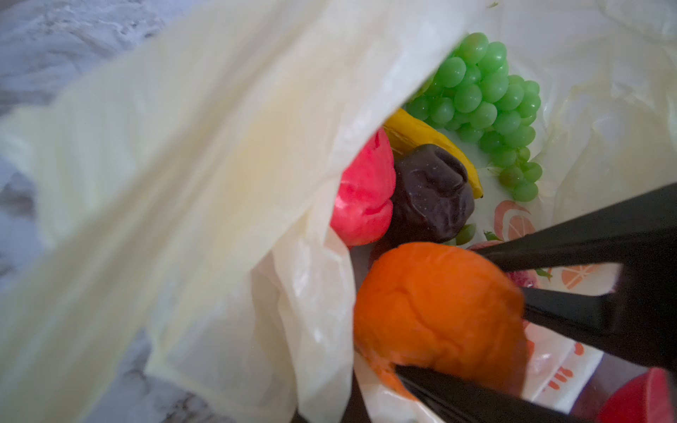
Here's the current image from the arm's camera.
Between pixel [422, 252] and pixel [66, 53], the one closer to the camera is pixel [422, 252].
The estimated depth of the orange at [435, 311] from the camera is 3.1 inches.
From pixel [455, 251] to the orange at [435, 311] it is 0.9 inches.
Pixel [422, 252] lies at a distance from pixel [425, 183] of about 1.6 inches.
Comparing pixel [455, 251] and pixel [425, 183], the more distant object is pixel [425, 183].
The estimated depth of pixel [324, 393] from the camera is 2.7 inches.
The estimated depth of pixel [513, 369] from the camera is 3.1 inches.
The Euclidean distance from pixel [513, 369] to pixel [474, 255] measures 1.4 inches.
